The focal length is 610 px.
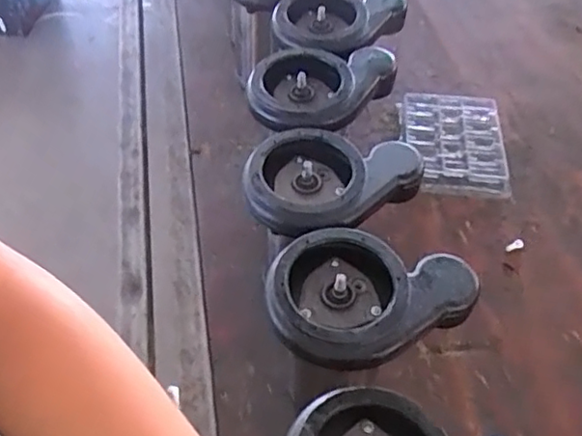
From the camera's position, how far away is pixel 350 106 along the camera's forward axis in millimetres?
647

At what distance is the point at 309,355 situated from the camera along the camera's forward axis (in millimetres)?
481

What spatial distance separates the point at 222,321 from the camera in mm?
716

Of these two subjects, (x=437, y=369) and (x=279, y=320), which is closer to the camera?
(x=279, y=320)

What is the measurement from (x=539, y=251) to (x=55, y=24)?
2181 millimetres

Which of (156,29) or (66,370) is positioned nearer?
(66,370)

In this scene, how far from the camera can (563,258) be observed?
77.8cm

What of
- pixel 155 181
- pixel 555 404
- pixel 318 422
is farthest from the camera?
pixel 155 181

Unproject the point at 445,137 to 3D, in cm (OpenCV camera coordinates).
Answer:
(21.2, -11.1, 85.4)

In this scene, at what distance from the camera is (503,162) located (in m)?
0.816

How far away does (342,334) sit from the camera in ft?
1.563

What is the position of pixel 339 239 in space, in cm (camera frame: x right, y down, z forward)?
(4.2, 1.9, 53.4)

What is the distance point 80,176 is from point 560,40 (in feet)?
5.314

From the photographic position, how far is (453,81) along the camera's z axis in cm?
90.5

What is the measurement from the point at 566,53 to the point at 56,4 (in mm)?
2063

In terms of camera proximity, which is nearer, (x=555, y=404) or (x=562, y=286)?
(x=555, y=404)

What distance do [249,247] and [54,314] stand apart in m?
0.464

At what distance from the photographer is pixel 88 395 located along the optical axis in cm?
29.9

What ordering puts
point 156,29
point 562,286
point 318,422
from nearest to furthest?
point 318,422 → point 562,286 → point 156,29

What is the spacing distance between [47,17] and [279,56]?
2023mm

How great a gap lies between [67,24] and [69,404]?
2.361 meters

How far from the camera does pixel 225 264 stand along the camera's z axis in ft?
2.507

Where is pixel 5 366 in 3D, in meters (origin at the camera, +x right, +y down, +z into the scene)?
(-0.141, 0.073, 0.297)
